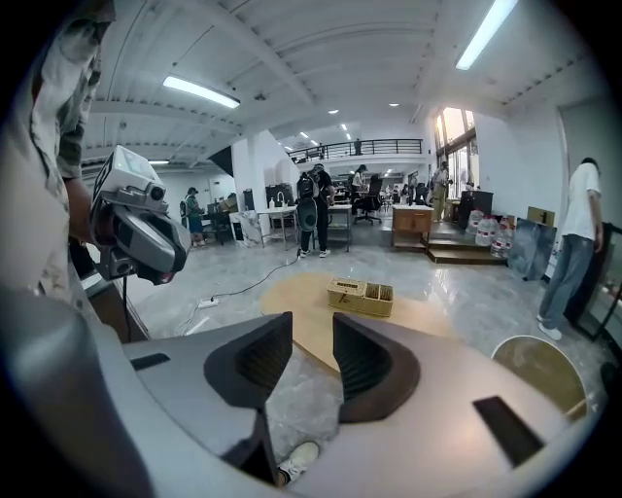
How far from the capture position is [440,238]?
2286 mm

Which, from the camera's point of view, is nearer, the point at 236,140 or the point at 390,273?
the point at 390,273

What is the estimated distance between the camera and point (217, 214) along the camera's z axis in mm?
3758

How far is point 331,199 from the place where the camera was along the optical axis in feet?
8.09

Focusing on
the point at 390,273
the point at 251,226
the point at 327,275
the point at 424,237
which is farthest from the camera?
the point at 251,226

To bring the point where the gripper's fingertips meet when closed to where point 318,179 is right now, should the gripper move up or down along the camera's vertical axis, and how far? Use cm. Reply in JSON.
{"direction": "up", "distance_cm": 106.0}

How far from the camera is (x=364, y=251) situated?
261.5 centimetres

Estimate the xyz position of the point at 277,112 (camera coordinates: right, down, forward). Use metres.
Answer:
(-0.771, -2.914, 2.548)

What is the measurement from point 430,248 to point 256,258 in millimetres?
3179

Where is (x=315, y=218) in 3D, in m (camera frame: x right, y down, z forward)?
(0.042, -0.383, 2.120)

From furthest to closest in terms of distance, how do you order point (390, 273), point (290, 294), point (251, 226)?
point (251, 226), point (390, 273), point (290, 294)

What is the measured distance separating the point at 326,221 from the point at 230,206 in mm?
3078

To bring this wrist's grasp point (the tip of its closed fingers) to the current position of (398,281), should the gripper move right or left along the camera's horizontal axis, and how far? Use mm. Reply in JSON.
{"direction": "right", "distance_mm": 1077}

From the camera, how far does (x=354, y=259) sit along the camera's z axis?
2369 mm

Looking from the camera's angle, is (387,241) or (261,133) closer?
(387,241)

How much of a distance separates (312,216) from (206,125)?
3.08m

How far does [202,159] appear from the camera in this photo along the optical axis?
3871 millimetres

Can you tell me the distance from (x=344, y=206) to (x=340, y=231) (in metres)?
0.59

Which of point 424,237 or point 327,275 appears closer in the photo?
point 327,275

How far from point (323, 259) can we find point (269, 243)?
1.62 meters

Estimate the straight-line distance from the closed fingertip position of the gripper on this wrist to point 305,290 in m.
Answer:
0.81

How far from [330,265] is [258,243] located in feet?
6.88

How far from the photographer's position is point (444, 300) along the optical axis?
3.934ft

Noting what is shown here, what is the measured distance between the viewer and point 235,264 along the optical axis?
8.170 ft

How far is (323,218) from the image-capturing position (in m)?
2.30

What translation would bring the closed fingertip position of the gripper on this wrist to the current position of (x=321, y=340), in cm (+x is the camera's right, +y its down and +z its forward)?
(4.3, 34.4, 43.6)

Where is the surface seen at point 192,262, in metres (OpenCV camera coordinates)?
(-2.604, 0.383, 2.680)
